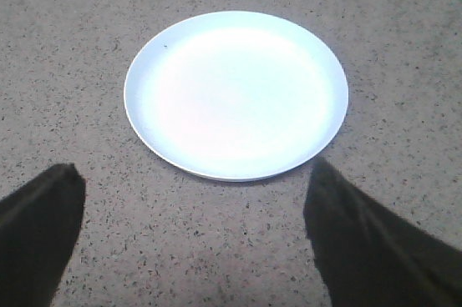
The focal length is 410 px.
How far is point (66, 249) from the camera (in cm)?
10.0
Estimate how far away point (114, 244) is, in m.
0.28
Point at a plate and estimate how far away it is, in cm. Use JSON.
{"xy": [236, 93], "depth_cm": 36.1}
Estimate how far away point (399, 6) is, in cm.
42.1
